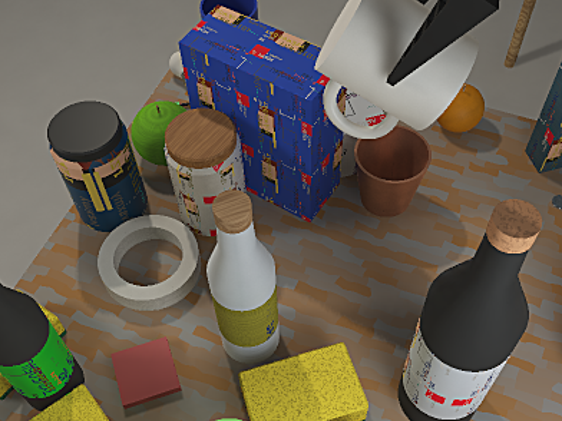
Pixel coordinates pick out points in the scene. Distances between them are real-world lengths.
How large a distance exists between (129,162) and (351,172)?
0.264 m

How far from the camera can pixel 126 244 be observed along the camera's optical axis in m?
0.773

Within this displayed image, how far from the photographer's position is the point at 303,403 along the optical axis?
62.8 centimetres

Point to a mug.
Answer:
(376, 55)

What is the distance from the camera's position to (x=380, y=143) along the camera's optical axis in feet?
2.595

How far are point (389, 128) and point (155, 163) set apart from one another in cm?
38.6

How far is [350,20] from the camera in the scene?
447 millimetres

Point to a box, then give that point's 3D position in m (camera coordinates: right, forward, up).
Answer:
[268, 106], at (-0.012, 0.683, 0.101)

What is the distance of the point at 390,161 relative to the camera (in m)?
0.809

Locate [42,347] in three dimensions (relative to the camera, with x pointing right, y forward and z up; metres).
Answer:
(-0.205, 0.585, -0.117)

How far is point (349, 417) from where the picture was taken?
632mm

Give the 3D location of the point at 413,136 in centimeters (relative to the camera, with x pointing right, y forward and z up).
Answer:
(14.6, 77.2, 8.1)

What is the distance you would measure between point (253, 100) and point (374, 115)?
165 mm

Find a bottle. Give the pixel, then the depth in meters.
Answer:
(243, 282), 0.575 meters

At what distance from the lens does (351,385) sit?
0.637m

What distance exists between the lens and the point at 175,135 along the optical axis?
70.0 centimetres
